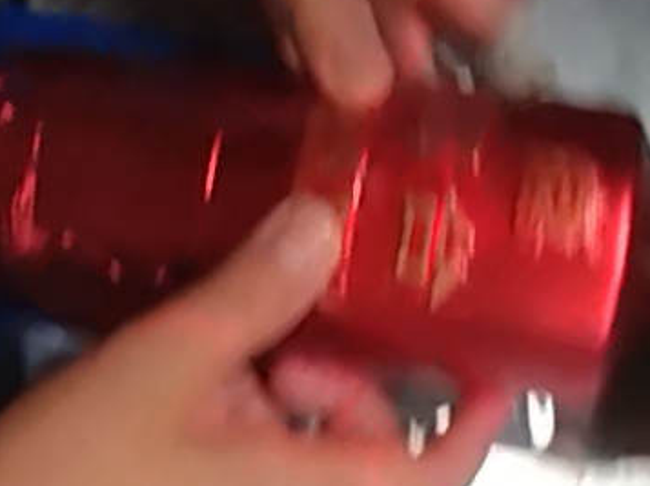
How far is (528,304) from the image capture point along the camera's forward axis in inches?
10.74

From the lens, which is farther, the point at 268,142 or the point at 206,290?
the point at 268,142

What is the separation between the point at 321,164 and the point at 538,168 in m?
0.053

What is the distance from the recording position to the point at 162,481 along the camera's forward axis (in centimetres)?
26.1

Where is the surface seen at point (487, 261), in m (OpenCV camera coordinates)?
(0.039, 0.004, 0.267)

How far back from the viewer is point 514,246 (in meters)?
0.265

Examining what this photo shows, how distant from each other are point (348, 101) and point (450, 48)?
6.6cm

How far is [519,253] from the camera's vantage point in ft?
0.869

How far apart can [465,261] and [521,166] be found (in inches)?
1.08

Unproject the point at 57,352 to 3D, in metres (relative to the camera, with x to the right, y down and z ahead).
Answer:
(-0.066, 0.027, 0.273)

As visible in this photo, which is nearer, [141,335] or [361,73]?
[141,335]

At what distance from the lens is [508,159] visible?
0.271 meters

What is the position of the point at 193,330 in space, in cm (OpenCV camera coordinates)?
(-3.0, 2.0, 25.5)

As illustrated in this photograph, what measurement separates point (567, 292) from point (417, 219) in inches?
1.58

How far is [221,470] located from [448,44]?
148 mm

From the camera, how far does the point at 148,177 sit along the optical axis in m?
0.300

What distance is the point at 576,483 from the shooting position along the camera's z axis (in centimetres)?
39.7

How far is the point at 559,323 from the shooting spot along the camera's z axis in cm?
27.4

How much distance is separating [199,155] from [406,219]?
0.064m

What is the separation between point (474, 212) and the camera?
0.880 ft
